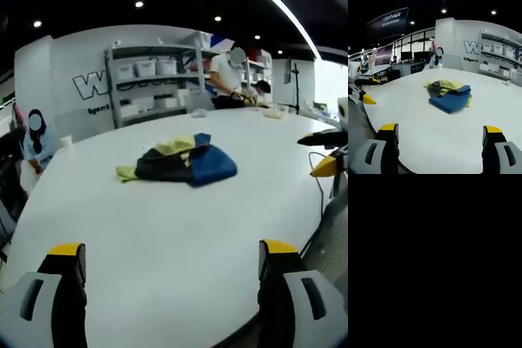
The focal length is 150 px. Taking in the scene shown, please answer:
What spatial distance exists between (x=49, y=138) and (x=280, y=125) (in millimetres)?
2333

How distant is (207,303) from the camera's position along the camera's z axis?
12.9cm

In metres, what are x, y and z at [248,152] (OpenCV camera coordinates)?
(0.246, -0.071, 0.467)

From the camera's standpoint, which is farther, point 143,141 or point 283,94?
point 283,94

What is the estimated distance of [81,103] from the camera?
2064 mm

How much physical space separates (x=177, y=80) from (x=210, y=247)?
3.28 metres

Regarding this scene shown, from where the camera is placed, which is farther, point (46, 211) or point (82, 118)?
point (82, 118)

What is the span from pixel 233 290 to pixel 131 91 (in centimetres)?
293.6

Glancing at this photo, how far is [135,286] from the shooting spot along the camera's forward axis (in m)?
0.16

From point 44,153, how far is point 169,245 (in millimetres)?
1913

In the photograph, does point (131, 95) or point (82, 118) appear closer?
point (82, 118)

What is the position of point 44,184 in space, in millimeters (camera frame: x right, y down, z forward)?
(-488, 40, 424)

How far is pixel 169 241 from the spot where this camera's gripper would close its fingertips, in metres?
0.11

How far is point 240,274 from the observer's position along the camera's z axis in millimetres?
153

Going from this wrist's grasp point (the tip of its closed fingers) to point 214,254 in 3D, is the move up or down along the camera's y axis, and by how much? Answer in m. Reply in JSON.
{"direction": "down", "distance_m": 0.062}

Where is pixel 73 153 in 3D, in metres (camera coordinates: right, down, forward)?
(-0.531, -0.105, 0.687)

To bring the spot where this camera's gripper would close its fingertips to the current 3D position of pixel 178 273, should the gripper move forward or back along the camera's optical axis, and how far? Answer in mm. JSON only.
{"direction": "forward", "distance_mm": 46}

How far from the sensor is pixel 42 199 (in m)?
0.34

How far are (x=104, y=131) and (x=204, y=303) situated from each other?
2.79m

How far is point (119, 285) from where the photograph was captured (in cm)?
15.6

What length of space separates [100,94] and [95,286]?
2.79 meters

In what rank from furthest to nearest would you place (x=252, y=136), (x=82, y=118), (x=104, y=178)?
(x=82, y=118) → (x=252, y=136) → (x=104, y=178)

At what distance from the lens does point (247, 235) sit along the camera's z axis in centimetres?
20.6

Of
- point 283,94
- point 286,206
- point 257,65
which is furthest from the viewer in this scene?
point 283,94

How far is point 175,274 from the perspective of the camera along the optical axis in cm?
16.9

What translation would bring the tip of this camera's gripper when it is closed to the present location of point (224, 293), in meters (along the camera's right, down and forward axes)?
(0.064, 0.093, 0.011)

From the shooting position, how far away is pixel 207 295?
0.453 feet
